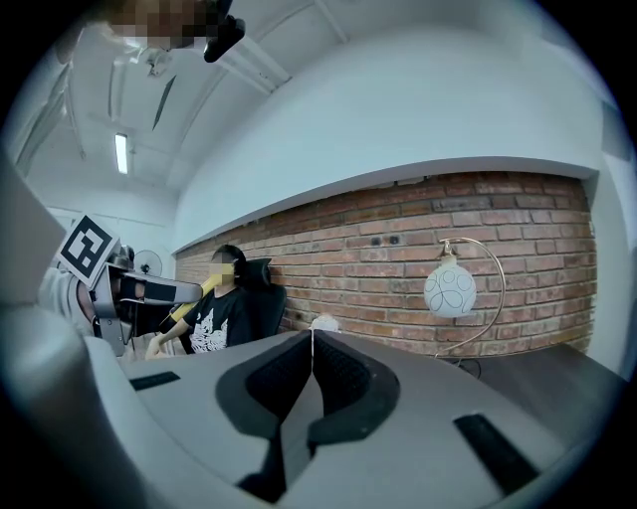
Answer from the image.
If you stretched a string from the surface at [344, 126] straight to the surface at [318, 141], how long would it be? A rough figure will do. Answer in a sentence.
The vector from the surface at [344, 126] to the surface at [318, 141] has a length of 14 centimeters.
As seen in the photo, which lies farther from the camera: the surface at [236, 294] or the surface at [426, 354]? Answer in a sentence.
Comparing the surface at [426, 354] and the surface at [236, 294], the more distant object is the surface at [236, 294].
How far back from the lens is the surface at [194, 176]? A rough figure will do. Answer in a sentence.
The surface at [194, 176] appears at a camera distance of 194 centimeters.
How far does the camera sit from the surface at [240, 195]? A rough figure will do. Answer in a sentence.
Seen from the camera, the surface at [240, 195] lies at a depth of 91 centimeters.
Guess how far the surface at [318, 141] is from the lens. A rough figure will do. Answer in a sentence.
The image puts the surface at [318, 141] at a depth of 59 centimeters.
